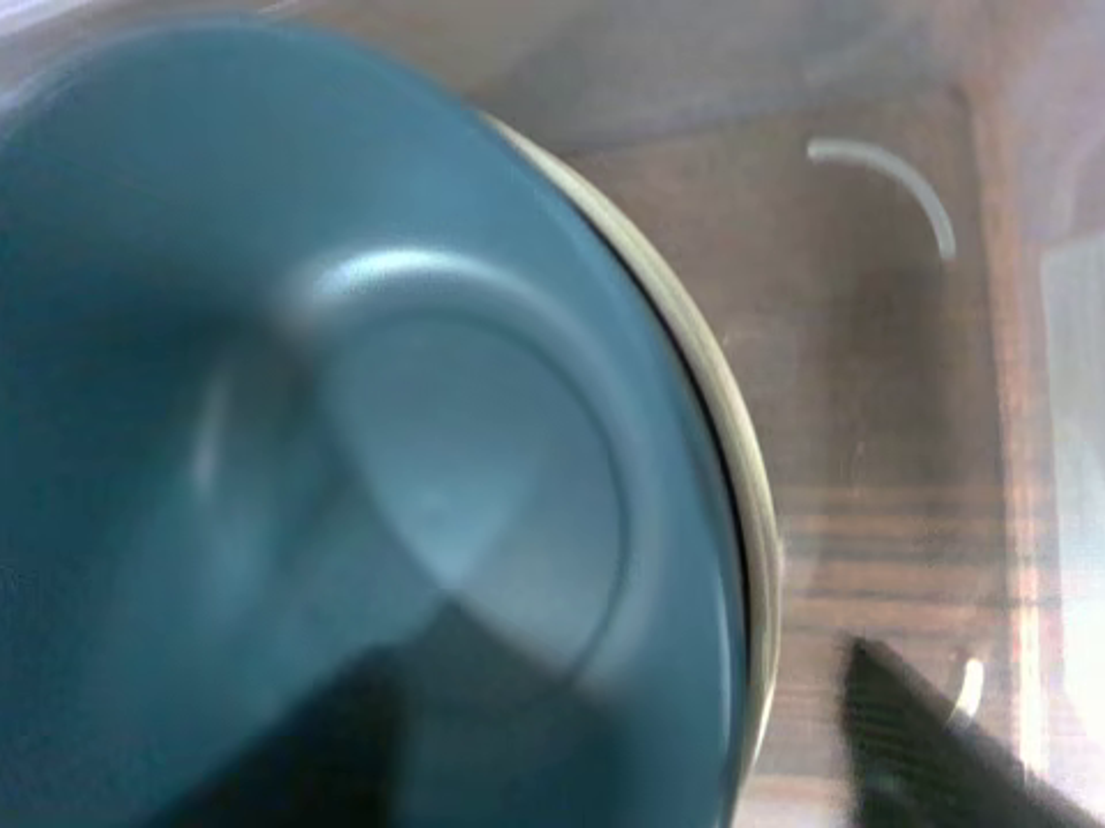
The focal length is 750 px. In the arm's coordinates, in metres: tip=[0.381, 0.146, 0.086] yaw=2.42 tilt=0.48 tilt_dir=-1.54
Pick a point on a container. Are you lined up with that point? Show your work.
Container: at (968, 196)
Spot straight below the gripper: (729, 523)
Offset right in the picture ≈ 0.049 m
Offset up in the picture ≈ 0.075 m
Picture right, in the arm's axes = (cos(yaw), sin(yaw)) = (cos(2.42), sin(2.42)) = (-0.751, 0.661)
Picture up, in the arm's axes = (-sin(yaw), cos(yaw)) = (-0.661, -0.751)
Move = offset right · picture right + offset up · picture up = 0.049 · (-0.751, 0.661) + 0.075 · (-0.661, -0.751) = (-0.086, -0.024) m
Goal = tip + move = (0.381, 0.146) + (-0.086, -0.024) = (0.295, 0.122) m
Distance to move = √((-0.086)² + (-0.024)²) = 0.089 m
Lined up (within 0.02 m)? 0.089 ≥ 0.02, so no
